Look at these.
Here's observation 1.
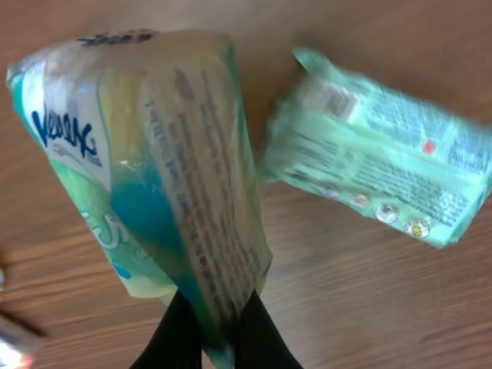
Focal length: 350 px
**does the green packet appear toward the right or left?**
right

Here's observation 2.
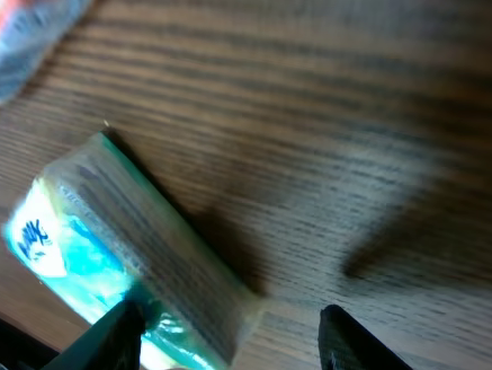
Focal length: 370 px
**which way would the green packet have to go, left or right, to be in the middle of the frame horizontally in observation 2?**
right

